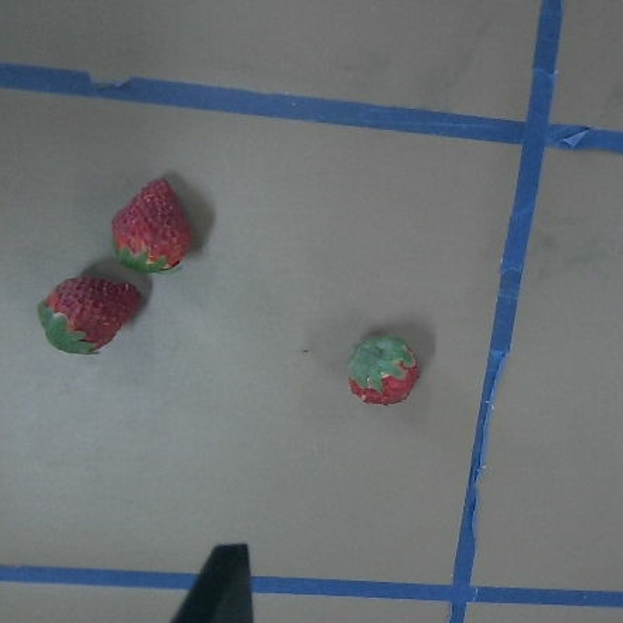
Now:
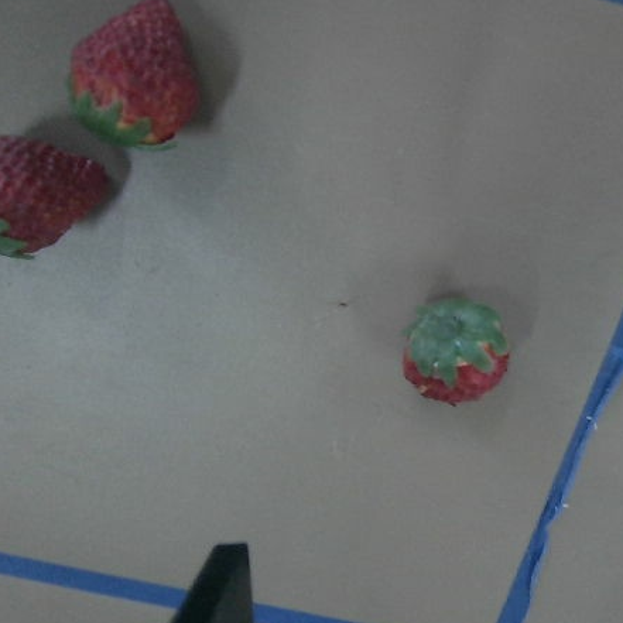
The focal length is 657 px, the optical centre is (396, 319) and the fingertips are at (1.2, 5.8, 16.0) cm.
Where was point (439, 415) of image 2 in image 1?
[384, 416]
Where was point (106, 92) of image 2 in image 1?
[138, 244]
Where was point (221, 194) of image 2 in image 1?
[214, 292]
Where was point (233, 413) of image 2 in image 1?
[241, 438]
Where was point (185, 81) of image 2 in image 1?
[183, 228]
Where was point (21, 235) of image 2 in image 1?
[93, 339]
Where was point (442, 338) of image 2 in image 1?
[370, 362]
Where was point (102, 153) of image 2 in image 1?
[134, 278]
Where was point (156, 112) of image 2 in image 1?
[168, 250]
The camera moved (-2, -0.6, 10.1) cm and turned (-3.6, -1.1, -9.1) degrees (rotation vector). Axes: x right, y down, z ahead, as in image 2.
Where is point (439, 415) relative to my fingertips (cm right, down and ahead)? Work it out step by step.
Match in image 1: (384, 416)
Lens distortion: small
Without the rotation = (384, 416) rotated by (3.6, 1.1, 9.1) degrees = (385, 372)
Parallax in x = 385 − 439 = -54 px
Pixels from centre = 385 − 396 = -11 px
Depth = (focal length × move right − pixels from centre × move ahead) ÷ parallax = (657 × (-2) − (-11) × 10.1) ÷ (-54) = (-1314 − (-111.1)) ÷ (-54) = -1202.9 ÷ (-54) = 22.3 cm
Right of the camera = (x − centre x) × depth ÷ focal length = (439 − 396) × 22.3 ÷ 657 = 1.5 cm
Down from the camera = (y − centre y) × depth ÷ focal length = (415 − 319) × 22.3 ÷ 657 = 3.3 cm
Offset = (right, down, depth) − fingertips = (1.5, 3.3, 22.3) − (1.2, 5.8, 16.0) = (0.3, -2.5, 6.3) cm
Between the fingers? no
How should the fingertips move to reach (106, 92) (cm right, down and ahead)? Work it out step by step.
Match in image 1: (138, 244)
Lens distortion: small
Without the rotation = (138, 244) rotated by (3.6, 1.1, 9.1) degrees = (168, 163)
Parallax in y = 163 − 92 = 71 px
Pixels from centre = 163 − 319 = -156 px
Depth = (focal length × move down − pixels from centre × move ahead) ÷ parallax = (657 × (-0.6) − (-156) × 10.1) ÷ 71 = (-394.2 − (-1575.6)) ÷ 71 = 1181.4 ÷ 71 = 16.6 cm
Right of the camera = (x − centre x) × depth ÷ focal length = (106 − 396) × 16.6 ÷ 657 = -7.3 cm
Down from the camera = (y − centre y) × depth ÷ focal length = (92 − 319) × 16.6 ÷ 657 = -5.7 cm
Offset = (right, down, depth) − fingertips = (-7.3, -5.7, 16.6) − (1.2, 5.8, 16.0) = (-8.5, -11.5, 0.6) cm
Between the fingers? no
